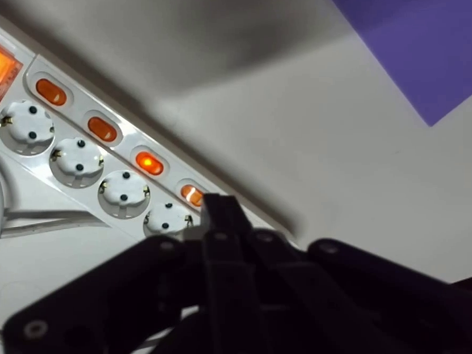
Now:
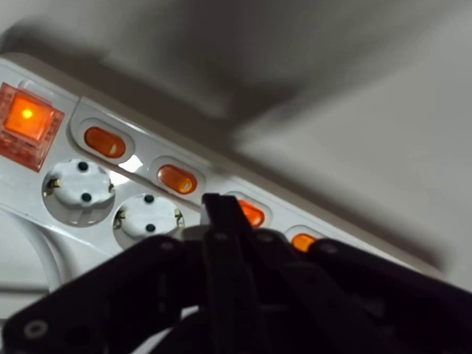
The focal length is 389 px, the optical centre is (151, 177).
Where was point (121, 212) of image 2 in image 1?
[57, 151]
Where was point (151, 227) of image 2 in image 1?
[80, 167]
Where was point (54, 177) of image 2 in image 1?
[8, 115]
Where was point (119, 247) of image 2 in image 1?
[54, 178]
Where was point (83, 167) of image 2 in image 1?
[33, 110]
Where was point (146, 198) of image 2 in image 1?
[79, 143]
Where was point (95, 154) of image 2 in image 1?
[43, 100]
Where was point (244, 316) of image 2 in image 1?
on the gripper
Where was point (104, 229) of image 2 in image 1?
[42, 160]
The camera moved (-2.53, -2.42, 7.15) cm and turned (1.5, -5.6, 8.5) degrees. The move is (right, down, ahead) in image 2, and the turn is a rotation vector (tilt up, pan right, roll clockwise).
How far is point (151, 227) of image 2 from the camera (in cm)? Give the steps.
In image 1: (80, 167)
Lens distortion: small
With the camera's turn undone = (80, 167) rotated by (-1.5, 5.6, -8.5) degrees = (119, 185)
Parallax in y = 185 - 227 = -42 px
Pixels from centre = 185 - 177 = 8 px
Depth = (focal length * move down - pixels from centre * move ahead) / parallax = (389 * (-2.42) - 8 * 7.15) / (-42) = (-941.38 - 57.2) / (-42) = -998.58 / (-42) = 23.8 cm
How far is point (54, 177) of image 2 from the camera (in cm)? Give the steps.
In image 1: (8, 115)
Lens distortion: small
With the camera's turn undone = (8, 115) rotated by (-1.5, 5.6, -8.5) degrees = (44, 145)
Parallax in y = 145 - 177 = -32 px
Pixels from centre = 145 - 177 = -32 px
Depth = (focal length * move down - pixels from centre * move ahead) / parallax = (389 * (-2.42) - (-32) * 7.15) / (-32) = (-941.38 - (-228.8)) / (-32) = -712.58 / (-32) = 22.3 cm
